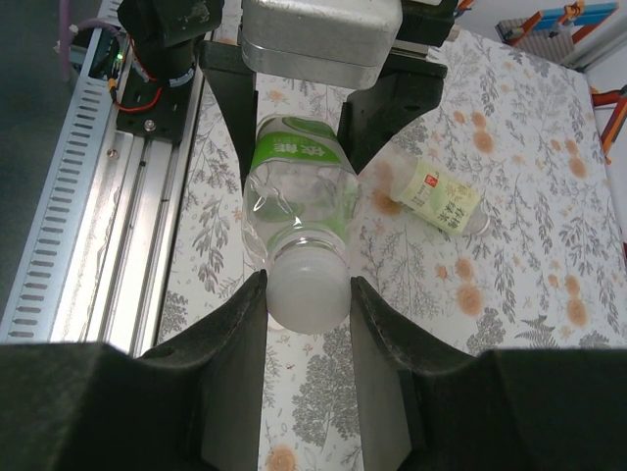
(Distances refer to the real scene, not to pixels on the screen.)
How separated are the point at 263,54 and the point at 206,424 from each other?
94 mm

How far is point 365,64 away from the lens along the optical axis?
0.361 feet

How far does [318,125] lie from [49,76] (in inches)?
14.51

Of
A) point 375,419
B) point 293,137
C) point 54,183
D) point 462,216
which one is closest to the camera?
point 375,419

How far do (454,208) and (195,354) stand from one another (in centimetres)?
46.4

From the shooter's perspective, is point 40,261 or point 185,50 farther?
point 185,50

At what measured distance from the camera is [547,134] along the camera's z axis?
672mm

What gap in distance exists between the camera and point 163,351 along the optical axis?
0.07m

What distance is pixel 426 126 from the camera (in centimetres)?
58.4

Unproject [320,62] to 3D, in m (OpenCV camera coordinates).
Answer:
(0.002, -0.049, 0.110)

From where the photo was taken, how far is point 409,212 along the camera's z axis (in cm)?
52.5

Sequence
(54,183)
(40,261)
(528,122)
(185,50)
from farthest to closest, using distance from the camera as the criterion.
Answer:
(528,122), (185,50), (54,183), (40,261)

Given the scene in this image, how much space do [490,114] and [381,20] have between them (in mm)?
623

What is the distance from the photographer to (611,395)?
3.2 cm

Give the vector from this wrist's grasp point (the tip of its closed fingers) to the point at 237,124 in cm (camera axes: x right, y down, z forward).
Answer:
(-3.8, -7.5, 4.8)

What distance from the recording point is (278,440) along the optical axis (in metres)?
0.39

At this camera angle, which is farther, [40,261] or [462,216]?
[462,216]

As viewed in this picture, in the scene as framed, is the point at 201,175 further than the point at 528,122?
No

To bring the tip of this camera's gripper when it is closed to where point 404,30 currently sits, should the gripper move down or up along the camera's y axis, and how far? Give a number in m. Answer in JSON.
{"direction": "up", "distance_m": 0.077}

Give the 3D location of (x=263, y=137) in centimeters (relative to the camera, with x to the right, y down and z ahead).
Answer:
(-2.9, -5.3, 21.1)

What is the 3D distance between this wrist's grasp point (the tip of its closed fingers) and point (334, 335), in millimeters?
307

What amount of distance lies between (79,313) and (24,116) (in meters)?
0.22

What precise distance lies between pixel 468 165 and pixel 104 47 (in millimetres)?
517

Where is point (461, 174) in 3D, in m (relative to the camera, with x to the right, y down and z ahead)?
(0.220, -0.090, 0.578)

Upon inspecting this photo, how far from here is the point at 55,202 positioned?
0.39m

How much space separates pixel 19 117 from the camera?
399 millimetres

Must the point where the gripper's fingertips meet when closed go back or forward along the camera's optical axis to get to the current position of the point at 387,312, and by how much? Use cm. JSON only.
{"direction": "back", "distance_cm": 4.5}
